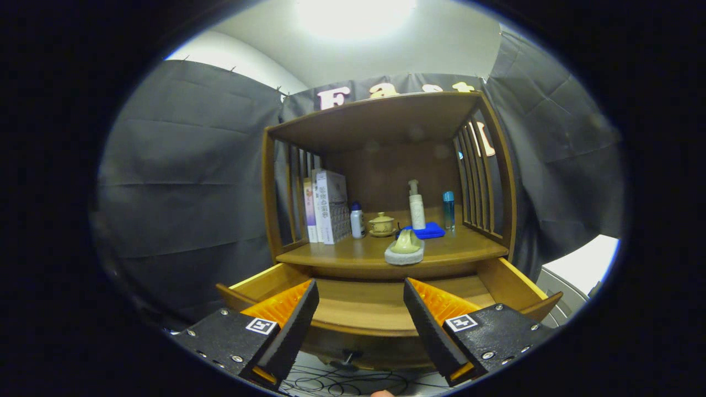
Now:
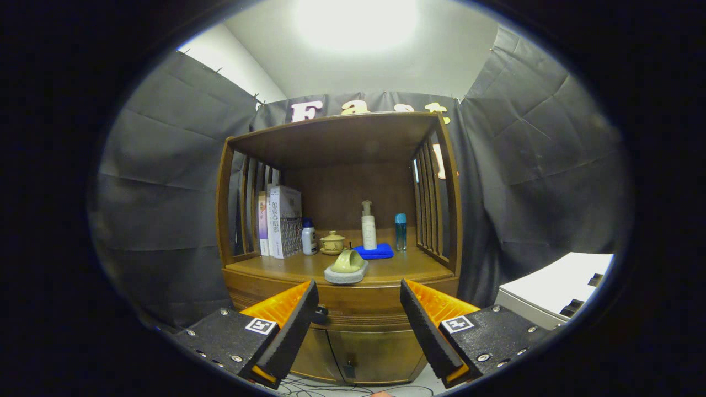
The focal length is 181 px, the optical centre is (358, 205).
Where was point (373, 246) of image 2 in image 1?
[422, 225]
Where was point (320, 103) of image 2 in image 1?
[347, 89]
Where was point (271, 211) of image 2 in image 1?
[319, 196]
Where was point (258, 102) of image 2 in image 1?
[282, 94]
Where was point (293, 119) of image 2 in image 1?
[322, 106]
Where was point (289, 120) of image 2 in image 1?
[318, 108]
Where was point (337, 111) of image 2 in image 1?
[365, 95]
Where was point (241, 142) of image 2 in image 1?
[280, 131]
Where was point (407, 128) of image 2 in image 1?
[446, 107]
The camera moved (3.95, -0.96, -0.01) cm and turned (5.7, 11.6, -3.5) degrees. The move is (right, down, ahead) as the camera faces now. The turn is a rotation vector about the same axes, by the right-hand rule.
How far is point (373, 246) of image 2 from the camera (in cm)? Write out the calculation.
In image 1: (422, 225)
Lens distortion: small
Without the rotation = (422, 225) rotated by (-5.7, -11.6, 3.5) degrees = (382, 245)
Shift in x = 382 - 373 = 9 px, too small to triangulate
Depth ≈ 58.4 cm
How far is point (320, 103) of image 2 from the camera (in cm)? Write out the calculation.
In image 1: (347, 89)
Lens distortion: too large to triangulate
Depth ≈ 140.8 cm
